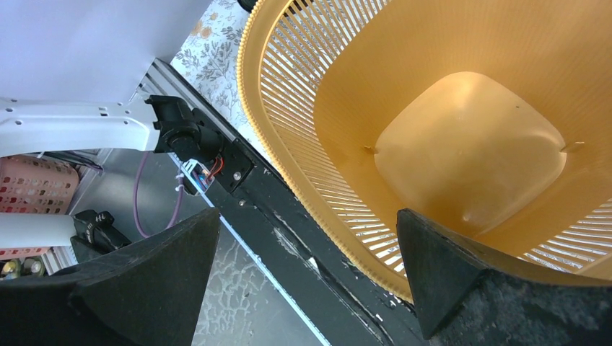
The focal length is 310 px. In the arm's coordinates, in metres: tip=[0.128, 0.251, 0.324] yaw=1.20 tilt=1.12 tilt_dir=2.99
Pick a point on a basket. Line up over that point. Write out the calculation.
Basket: at (428, 104)
Where the gripper would land: (326, 217)
Error right in the picture: about 0.040 m
Error up in the picture: about 0.176 m
Picture right, in the arm's axes = (cos(yaw), sin(yaw)) = (cos(1.20), sin(1.20)) = (0.362, 0.932)
Picture up, in the arm's axes = (-sin(yaw), cos(yaw)) = (-0.932, 0.362)
Move = error right * picture right + error up * picture up = 0.040 * (0.362, 0.932) + 0.176 * (-0.932, 0.362) = (-0.150, 0.101) m
Target = tip + move = (0.128, 0.251) + (-0.150, 0.101) = (-0.022, 0.352) m
Length of the move = sqrt((-0.150)^2 + 0.101^2) = 0.181 m
Lined up already (within 0.02 m)? 0.181 >= 0.02, so no
